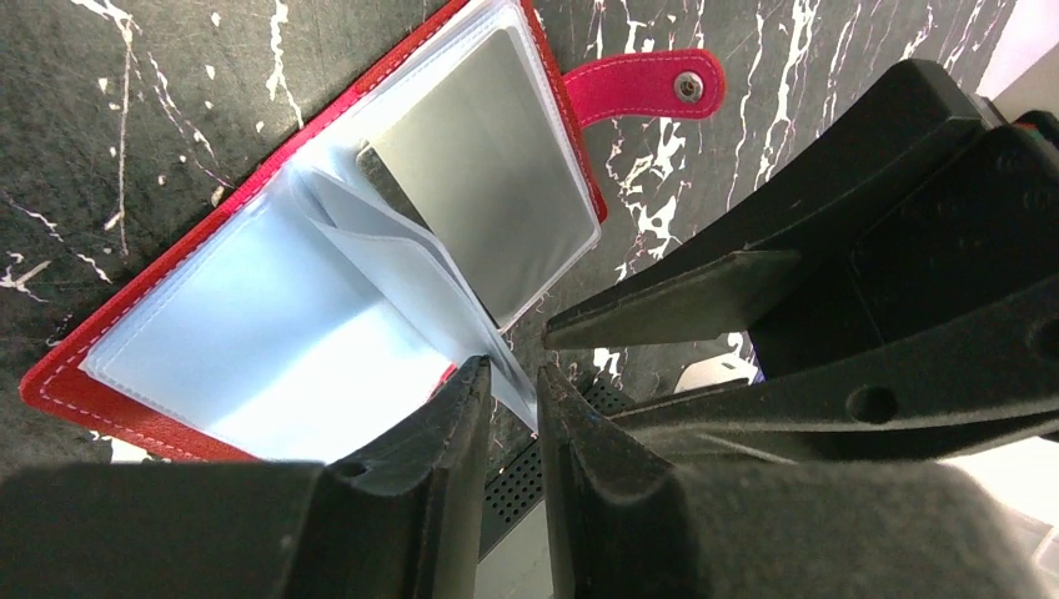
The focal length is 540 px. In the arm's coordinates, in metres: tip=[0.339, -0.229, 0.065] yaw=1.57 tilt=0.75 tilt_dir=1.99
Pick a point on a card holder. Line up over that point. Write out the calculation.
Card holder: at (250, 331)
Spot straight below the gripper: (511, 368)
Error right in the picture ≈ -0.053 m
Error up in the picture ≈ 0.016 m
Picture right, in the arm's axes = (cos(yaw), sin(yaw)) = (cos(1.57), sin(1.57)) = (0.001, 1.000)
Picture up, in the arm's axes = (-sin(yaw), cos(yaw)) = (-1.000, 0.001)
Move = error right × picture right + error up × picture up = -0.053 × (0.001, 1.000) + 0.016 × (-1.000, 0.001) = (-0.016, -0.053) m
Target = tip + move = (0.339, -0.229) + (-0.016, -0.053) = (0.323, -0.282) m
Length of the move = √((-0.016)² + (-0.053)²) = 0.055 m
Lined up before the move (within 0.02 m)? 0.055 ≥ 0.02, so no
